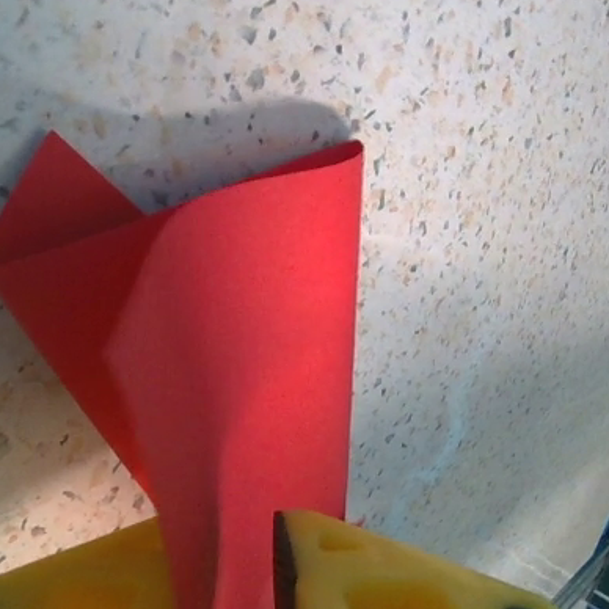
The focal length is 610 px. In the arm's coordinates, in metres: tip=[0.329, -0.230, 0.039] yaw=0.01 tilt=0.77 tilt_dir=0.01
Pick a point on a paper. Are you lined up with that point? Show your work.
Paper: pixel (236, 347)
Going straight down, the gripper lands at: (151, 464)
Gap right in the image ~ 0.019 m
Gap up in the image ~ 0.017 m
Image right, in the arm's axes = (cos(yaw), sin(yaw)) = (cos(0.01), sin(0.01)) = (1.000, 0.010)
Image up, in the arm's axes = (-sin(yaw), cos(yaw)) = (-0.010, 1.000)
Move = gap right * image right + gap up * image up = 0.019 * (1.000, 0.010) + 0.017 * (-0.010, 1.000) = (0.019, 0.017) m
Target = tip + move = (0.329, -0.230) + (0.019, 0.017) = (0.348, -0.213) m
Distance to move = sqrt(0.019**2 + 0.017**2) = 0.025 m
Lined up (within 0.02 m)? 0.025 >= 0.02, so no
